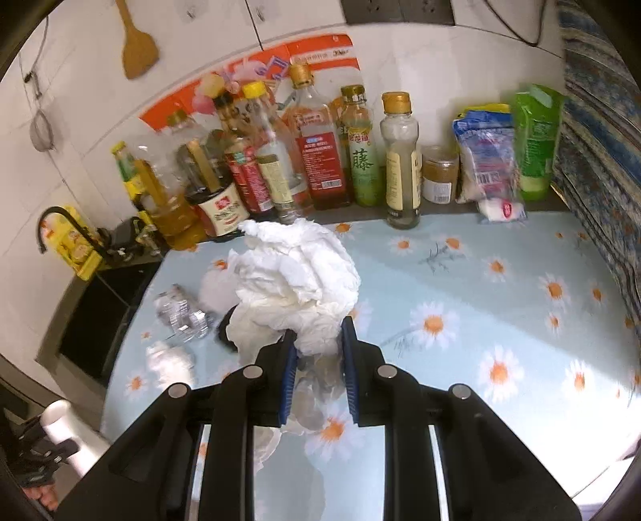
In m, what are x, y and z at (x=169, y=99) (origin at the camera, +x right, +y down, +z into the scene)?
(-0.257, -0.288, 0.295)

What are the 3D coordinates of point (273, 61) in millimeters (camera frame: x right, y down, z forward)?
(-66, -302, 266)

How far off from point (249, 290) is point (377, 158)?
33.2 centimetres

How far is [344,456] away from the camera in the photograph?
0.18m

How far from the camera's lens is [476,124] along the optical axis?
0.28m

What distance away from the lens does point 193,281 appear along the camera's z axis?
394mm

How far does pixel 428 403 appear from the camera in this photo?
0.204 feet

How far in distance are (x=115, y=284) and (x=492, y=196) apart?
0.99 m

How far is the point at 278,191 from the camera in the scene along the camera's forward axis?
376 millimetres

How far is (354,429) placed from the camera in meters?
0.20

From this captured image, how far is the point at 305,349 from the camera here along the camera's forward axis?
9.5 cm

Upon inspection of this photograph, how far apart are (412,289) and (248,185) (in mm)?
307

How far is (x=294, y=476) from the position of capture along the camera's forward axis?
173 mm

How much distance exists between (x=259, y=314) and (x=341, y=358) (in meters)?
0.04

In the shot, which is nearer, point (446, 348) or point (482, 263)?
point (446, 348)

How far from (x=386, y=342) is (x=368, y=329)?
0.03 metres

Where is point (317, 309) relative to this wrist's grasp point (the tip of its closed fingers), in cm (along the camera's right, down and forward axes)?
(-0.1, -1.7, -2.4)

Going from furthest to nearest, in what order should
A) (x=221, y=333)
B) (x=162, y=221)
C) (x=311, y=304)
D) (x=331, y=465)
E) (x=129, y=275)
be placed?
(x=129, y=275)
(x=162, y=221)
(x=221, y=333)
(x=331, y=465)
(x=311, y=304)

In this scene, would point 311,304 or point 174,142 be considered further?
point 174,142

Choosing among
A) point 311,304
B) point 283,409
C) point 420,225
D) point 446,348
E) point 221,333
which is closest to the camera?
point 283,409

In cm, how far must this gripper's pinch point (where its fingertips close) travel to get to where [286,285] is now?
4.1

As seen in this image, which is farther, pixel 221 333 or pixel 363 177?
pixel 363 177

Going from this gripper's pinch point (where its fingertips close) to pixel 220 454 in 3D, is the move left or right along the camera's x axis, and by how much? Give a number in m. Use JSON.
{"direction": "left", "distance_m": 0.023}

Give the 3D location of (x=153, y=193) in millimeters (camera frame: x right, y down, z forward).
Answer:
(-300, -132, 363)

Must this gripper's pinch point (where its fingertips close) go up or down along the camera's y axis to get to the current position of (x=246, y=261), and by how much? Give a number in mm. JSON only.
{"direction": "up", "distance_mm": 39}

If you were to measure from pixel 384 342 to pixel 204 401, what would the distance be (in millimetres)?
220

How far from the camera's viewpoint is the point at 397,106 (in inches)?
9.09
